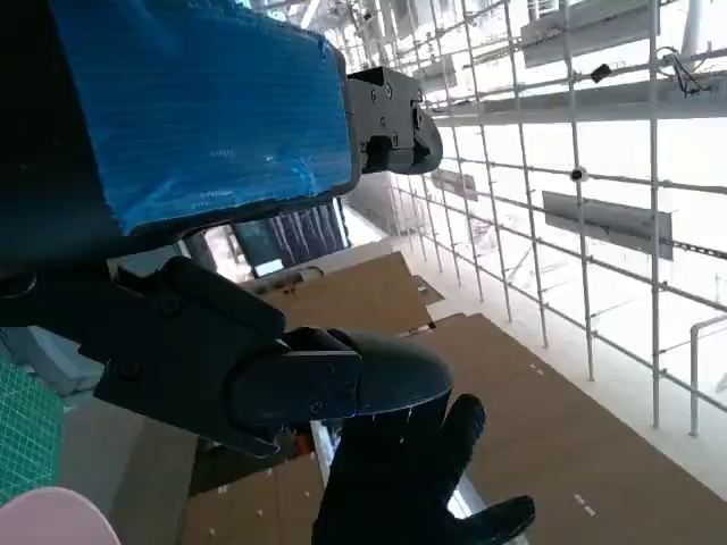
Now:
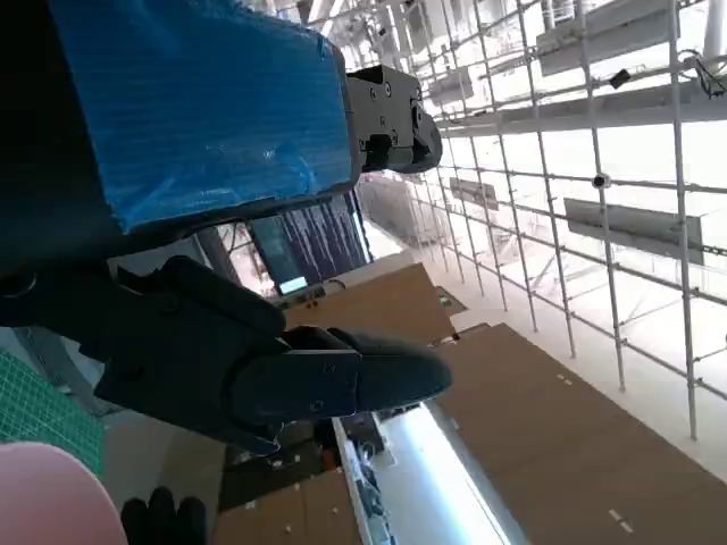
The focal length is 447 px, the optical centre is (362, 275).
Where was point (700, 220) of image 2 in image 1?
[671, 216]
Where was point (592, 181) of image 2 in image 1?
[570, 174]
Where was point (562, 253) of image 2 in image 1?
[539, 245]
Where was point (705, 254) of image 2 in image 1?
[675, 250]
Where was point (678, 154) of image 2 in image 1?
[653, 151]
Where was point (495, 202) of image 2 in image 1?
[475, 193]
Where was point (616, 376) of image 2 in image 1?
[585, 366]
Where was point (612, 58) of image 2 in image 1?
[594, 52]
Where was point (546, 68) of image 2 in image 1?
[530, 60]
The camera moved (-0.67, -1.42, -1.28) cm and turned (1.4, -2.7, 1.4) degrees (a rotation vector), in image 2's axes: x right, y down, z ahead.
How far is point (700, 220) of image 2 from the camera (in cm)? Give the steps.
Same point in image 1: (671, 216)
Lens distortion: small
Corrected for the turn = (671, 216) rotated by (-1.4, 2.7, -1.4) degrees = (701, 217)
Shift in y = 217 - 220 = -3 px, too small to triangulate
Depth by eye ≈ 251.6 cm
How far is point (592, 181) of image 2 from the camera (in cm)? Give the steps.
Same point in image 1: (570, 174)
Lens distortion: small
Corrected for the turn = (570, 174) rotated by (-1.4, 2.7, -1.4) degrees = (593, 178)
Shift in y = 178 - 181 = -3 px, too small to triangulate
Depth by eye ≈ 312.6 cm
